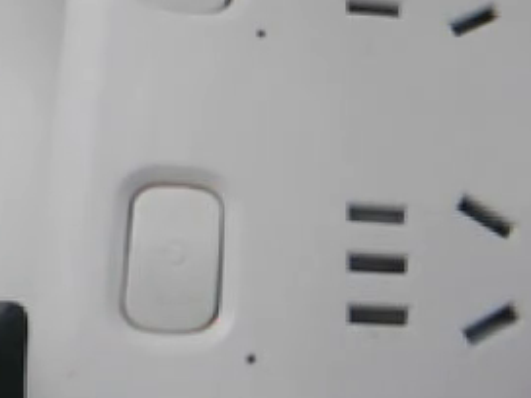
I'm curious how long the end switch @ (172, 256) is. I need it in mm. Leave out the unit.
18

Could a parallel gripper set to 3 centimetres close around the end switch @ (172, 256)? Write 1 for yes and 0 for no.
1

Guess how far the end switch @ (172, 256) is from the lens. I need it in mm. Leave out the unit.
116

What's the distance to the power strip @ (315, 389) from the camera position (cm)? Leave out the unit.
11.3

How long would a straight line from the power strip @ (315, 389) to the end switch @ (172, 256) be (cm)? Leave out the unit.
2.3

